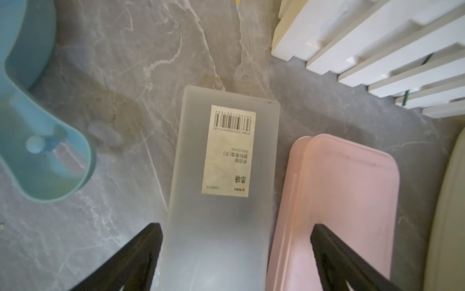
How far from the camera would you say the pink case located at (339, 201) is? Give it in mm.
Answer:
121 mm
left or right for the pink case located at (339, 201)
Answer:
Right
